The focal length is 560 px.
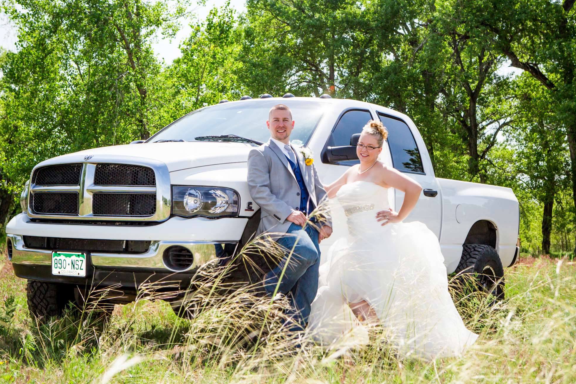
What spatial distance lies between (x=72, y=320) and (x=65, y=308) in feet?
0.43

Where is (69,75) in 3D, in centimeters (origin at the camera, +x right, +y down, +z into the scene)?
(-701, -374, 1783)

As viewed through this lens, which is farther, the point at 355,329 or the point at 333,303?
the point at 333,303

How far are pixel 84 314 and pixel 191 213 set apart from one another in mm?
1690

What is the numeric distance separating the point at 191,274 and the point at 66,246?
1.00m

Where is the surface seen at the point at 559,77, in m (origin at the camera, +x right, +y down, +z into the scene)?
(9.52, -4.03, 19.44)

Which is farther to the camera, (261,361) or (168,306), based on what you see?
(168,306)

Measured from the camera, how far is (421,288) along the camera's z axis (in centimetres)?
393

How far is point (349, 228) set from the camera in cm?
465

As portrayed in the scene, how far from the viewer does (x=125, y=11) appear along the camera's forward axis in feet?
54.5

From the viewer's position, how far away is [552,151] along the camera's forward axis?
76.8ft

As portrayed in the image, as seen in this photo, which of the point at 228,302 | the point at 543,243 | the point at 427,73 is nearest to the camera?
the point at 228,302

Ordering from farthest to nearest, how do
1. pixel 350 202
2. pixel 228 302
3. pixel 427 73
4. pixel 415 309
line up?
1. pixel 427 73
2. pixel 350 202
3. pixel 415 309
4. pixel 228 302

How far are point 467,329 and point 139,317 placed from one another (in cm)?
276

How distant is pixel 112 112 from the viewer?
14.9 m

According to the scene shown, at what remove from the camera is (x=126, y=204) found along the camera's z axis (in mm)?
3694

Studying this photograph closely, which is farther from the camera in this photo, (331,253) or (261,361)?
(331,253)

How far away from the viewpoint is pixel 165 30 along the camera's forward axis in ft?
68.9

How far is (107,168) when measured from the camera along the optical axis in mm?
3792

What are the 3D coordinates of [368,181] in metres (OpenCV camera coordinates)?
(0.66, -0.09, 4.53)

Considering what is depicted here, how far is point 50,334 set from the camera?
4.01 m

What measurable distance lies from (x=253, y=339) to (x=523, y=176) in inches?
1071

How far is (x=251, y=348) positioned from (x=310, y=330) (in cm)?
50
